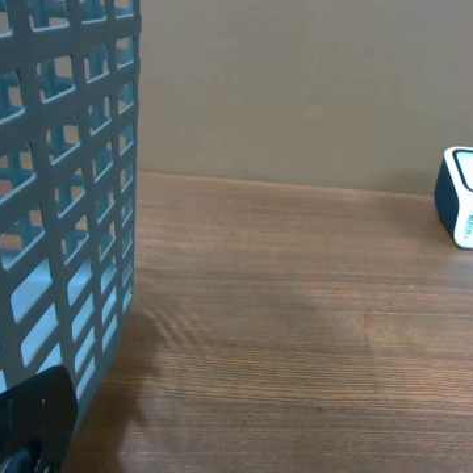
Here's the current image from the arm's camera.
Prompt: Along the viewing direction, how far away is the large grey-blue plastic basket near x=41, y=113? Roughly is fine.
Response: Roughly 0.14 m.

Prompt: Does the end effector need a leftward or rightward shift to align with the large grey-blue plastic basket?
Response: left

